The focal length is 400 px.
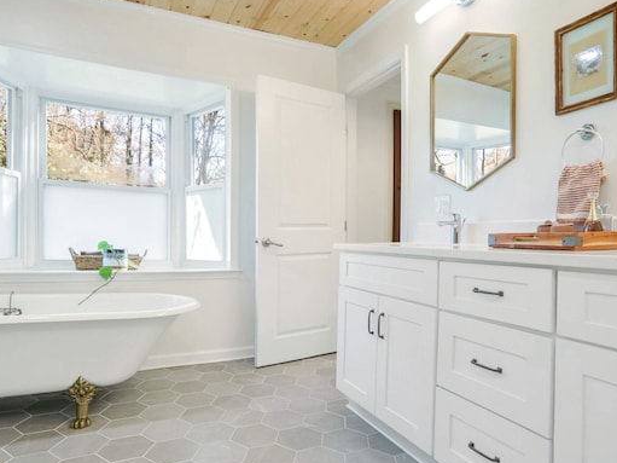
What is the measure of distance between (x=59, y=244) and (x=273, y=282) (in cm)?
167

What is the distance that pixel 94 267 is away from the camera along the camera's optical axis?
283 cm

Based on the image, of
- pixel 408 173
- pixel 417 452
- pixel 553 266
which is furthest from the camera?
pixel 408 173

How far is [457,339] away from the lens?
1.36 meters

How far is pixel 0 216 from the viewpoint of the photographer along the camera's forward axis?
2.82 metres

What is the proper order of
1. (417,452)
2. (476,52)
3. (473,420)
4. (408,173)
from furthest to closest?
(408,173), (476,52), (417,452), (473,420)

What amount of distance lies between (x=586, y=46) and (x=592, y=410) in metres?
1.35

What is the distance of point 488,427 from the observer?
1.22 m

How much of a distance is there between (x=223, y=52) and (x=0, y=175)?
179cm

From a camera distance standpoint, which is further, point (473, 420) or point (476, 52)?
point (476, 52)

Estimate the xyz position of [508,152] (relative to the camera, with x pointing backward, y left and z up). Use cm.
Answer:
(-185, -94, 37)

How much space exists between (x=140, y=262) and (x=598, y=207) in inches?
115

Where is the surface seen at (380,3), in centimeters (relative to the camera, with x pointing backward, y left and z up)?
(-268, -49, 153)

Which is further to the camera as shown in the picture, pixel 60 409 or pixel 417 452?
pixel 60 409

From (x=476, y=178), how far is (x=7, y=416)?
2683mm

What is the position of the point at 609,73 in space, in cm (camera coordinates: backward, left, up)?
(-145, -111, 59)

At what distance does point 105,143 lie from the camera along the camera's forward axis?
3.30 m

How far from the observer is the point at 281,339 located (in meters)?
2.91

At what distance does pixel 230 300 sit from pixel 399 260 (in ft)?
5.74

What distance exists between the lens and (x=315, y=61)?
3.36 m

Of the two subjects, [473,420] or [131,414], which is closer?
[473,420]

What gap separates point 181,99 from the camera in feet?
10.9

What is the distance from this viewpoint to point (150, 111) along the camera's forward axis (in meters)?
3.41
